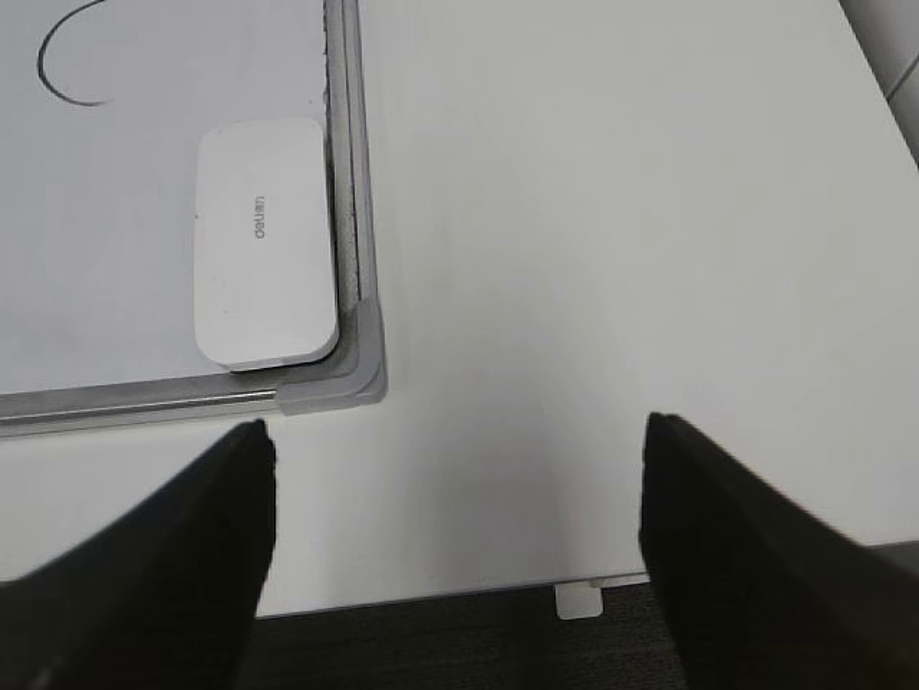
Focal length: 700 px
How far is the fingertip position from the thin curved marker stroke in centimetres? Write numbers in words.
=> Forty-one centimetres.
